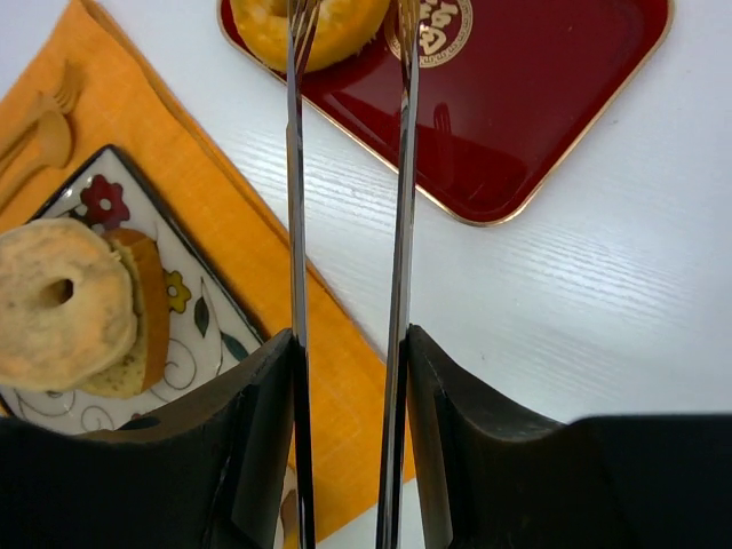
Starting at the middle of the photo, does the path to the bread seen at <66, 315> head towards or away from the left border?
towards
For someone behind the camera facing the same way, is the bread seen at <66, 315> on their right-hand side?
no
